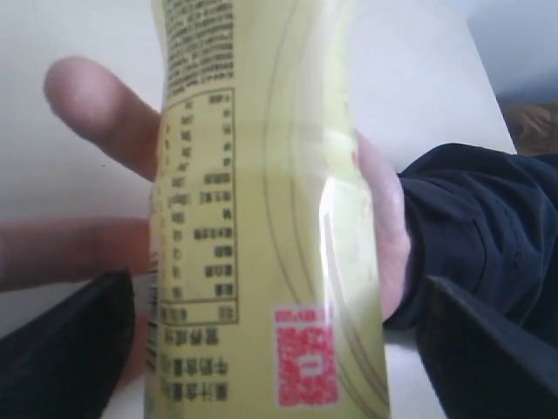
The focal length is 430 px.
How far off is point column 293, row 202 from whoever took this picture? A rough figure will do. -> 8 cm
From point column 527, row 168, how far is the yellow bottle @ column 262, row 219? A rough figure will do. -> 32 cm
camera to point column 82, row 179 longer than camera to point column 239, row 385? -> yep
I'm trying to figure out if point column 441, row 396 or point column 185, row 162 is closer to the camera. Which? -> point column 185, row 162
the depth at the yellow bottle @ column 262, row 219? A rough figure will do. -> 8 cm
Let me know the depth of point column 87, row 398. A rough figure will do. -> 9 cm
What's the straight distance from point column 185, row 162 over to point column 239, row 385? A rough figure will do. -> 4 cm
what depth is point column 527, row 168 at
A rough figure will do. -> 33 cm
